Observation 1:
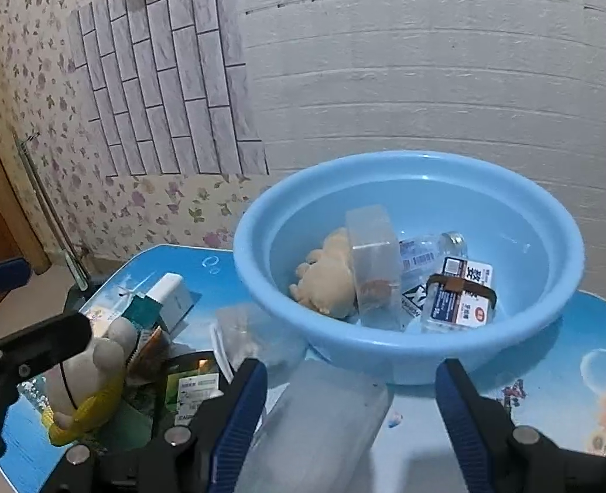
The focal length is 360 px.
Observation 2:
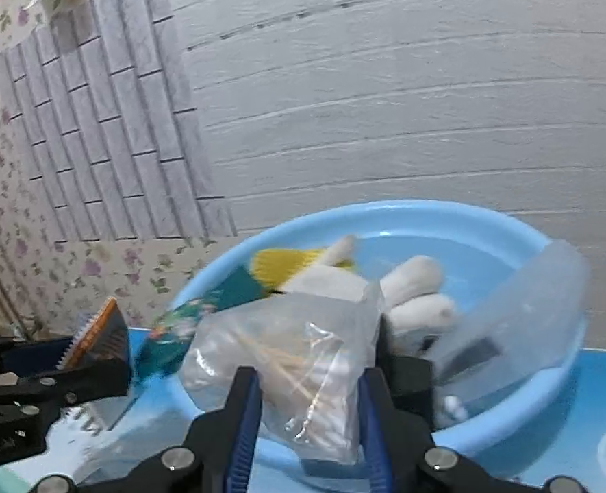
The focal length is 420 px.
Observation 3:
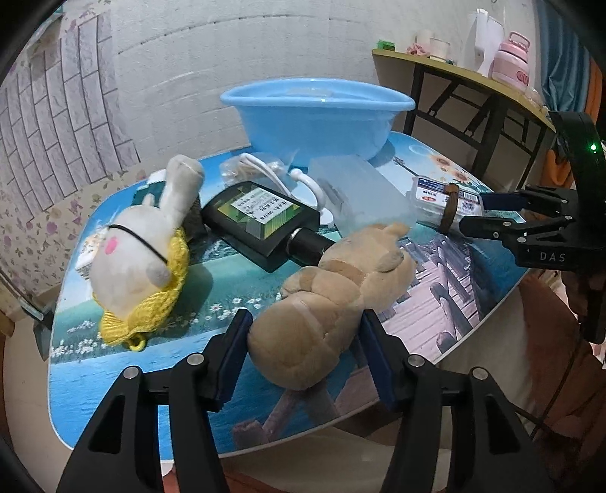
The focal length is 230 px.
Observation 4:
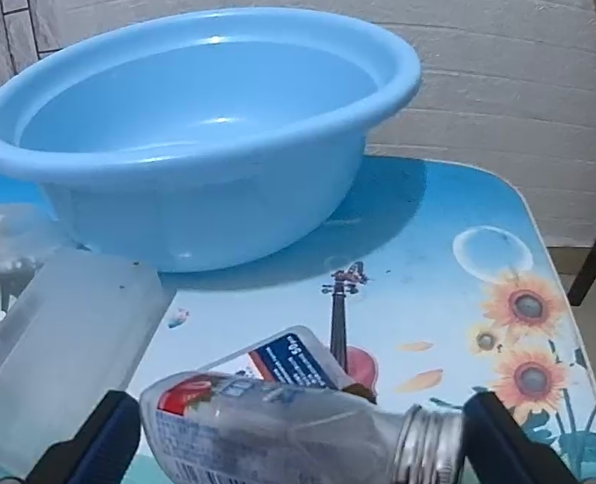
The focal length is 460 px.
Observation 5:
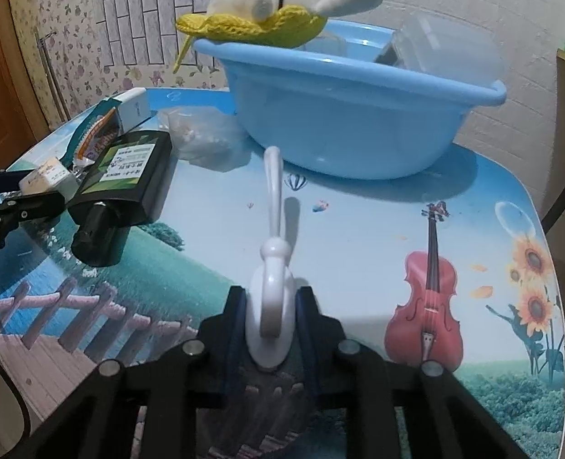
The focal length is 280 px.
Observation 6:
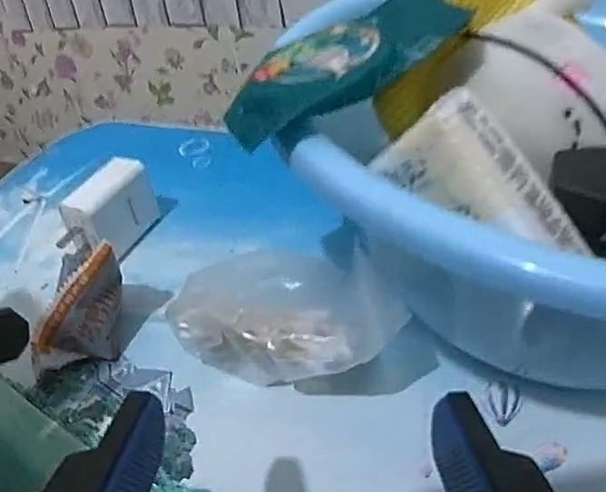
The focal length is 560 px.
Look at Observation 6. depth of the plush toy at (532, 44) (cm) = 16
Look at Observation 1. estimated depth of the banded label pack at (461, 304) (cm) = 25
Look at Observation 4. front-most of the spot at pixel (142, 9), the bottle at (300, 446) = bottle at (300, 446)
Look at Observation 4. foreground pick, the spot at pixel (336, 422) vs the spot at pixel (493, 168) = spot at pixel (336, 422)
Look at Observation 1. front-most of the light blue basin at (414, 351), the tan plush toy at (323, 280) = light blue basin
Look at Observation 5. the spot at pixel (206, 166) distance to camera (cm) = 20
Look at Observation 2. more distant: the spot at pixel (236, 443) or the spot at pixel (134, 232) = spot at pixel (134, 232)
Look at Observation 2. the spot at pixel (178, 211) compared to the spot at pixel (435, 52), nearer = spot at pixel (435, 52)
